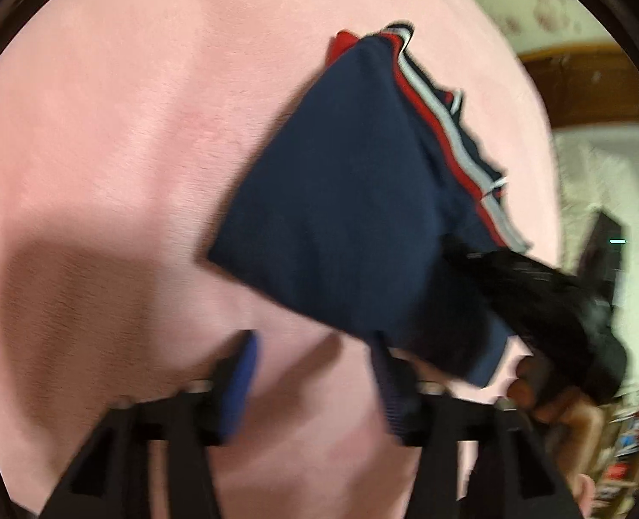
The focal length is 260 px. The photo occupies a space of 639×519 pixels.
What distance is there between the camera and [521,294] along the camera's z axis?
0.418 ft

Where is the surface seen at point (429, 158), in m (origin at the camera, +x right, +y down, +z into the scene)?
(0.077, -0.072, 0.166)

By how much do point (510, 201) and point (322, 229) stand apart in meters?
0.305

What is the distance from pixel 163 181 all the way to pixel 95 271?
46 millimetres

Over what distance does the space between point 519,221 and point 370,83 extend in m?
0.315

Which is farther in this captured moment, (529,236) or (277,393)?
(529,236)

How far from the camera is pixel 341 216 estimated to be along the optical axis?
128mm

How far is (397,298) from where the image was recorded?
0.149 meters

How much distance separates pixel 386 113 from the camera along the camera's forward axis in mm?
140

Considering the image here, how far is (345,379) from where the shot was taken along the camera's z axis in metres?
0.136

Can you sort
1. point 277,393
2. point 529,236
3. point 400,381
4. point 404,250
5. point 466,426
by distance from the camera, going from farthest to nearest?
point 529,236 > point 404,250 > point 277,393 > point 400,381 > point 466,426

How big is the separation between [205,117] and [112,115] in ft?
0.143

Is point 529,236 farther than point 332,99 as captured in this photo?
Yes

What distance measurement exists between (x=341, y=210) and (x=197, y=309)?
80 mm

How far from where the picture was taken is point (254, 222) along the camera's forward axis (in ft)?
0.357

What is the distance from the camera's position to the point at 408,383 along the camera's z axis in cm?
8.7

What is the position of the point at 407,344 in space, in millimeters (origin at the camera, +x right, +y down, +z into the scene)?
(57, 54, 157)

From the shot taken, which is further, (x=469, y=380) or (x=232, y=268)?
(x=469, y=380)

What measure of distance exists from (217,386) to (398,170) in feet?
0.463

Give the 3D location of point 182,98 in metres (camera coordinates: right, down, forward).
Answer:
(-0.059, -0.071, 0.089)

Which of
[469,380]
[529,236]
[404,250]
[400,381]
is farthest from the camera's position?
[529,236]

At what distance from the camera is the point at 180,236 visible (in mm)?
95

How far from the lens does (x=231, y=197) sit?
0.344 feet
